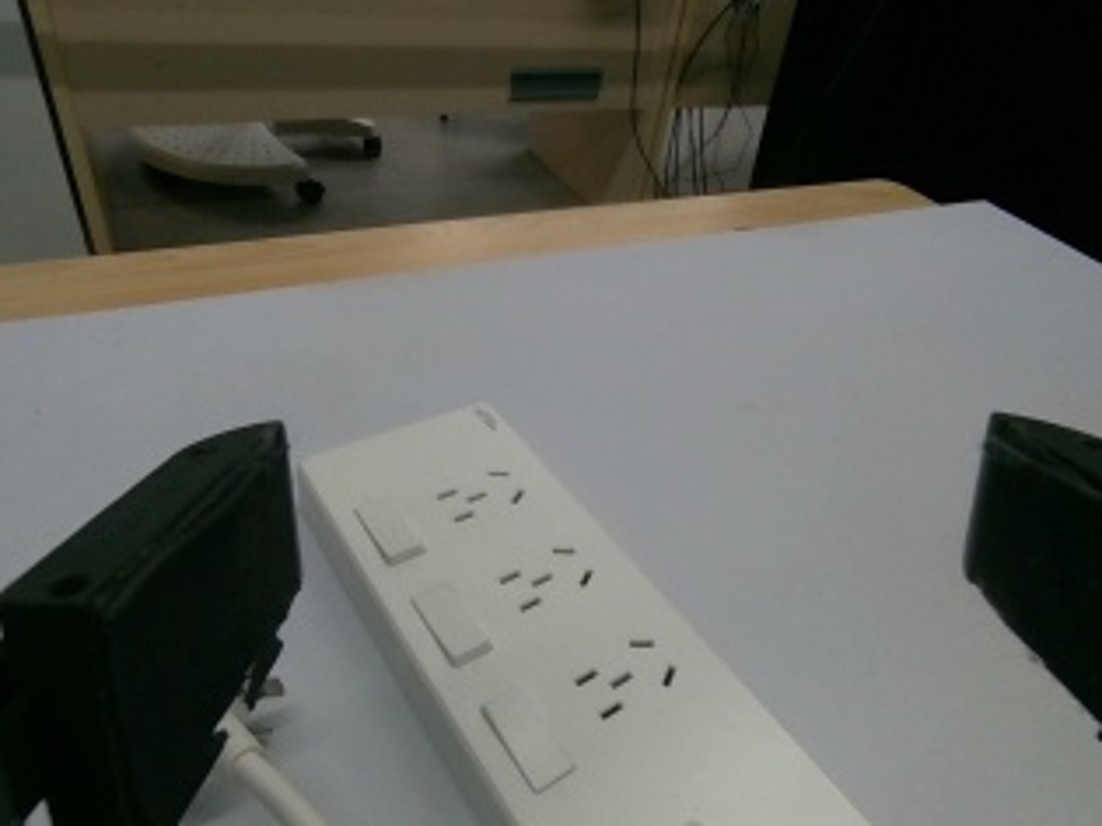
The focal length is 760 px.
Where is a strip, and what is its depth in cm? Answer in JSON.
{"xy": [554, 645], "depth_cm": 24.2}
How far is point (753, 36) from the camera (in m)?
1.692
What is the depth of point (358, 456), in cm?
29.5
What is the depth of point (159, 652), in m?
0.065
